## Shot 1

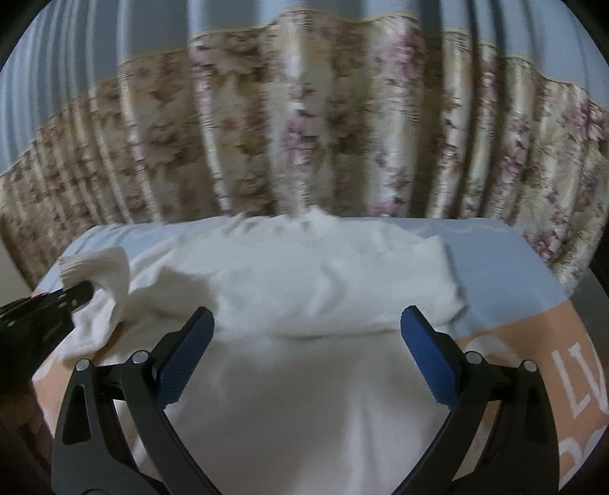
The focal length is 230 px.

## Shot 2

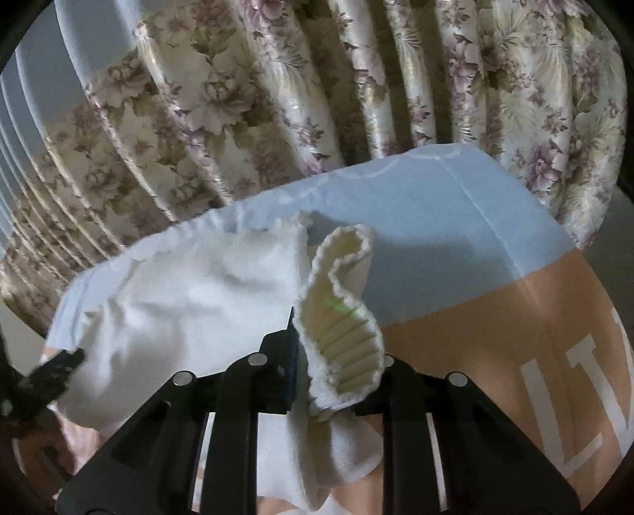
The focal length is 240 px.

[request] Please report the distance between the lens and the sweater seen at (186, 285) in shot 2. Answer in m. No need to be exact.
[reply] about 0.25 meters
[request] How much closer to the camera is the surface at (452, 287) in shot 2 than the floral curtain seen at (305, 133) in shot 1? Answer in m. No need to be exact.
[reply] 0.27 meters
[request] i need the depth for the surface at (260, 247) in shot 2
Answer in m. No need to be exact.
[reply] about 0.25 meters
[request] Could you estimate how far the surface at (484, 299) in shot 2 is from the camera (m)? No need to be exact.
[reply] about 0.15 meters
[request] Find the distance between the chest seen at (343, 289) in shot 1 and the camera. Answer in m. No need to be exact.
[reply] about 0.26 meters
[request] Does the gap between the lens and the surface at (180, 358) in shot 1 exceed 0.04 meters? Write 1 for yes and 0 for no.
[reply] 1
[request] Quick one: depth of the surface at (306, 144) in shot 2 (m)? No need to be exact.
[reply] about 0.43 meters
